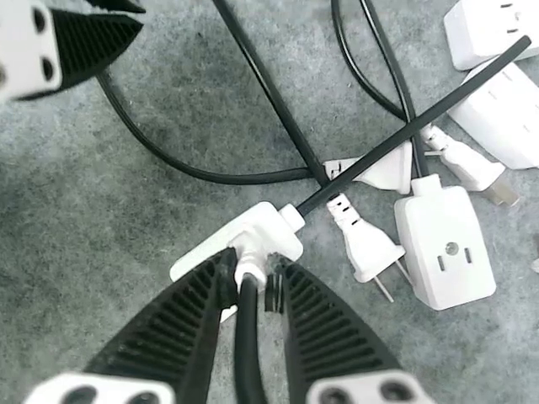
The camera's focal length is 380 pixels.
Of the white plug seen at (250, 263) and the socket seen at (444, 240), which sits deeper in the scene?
My answer is the socket.
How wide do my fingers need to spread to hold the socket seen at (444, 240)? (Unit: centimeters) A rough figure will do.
Somewhere near 3 cm.
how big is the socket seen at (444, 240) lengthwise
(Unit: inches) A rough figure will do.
My estimate is 2 in.
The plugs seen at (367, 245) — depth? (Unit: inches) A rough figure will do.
About 7 in.
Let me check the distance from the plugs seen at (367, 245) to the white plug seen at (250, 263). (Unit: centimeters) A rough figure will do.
About 7 cm.
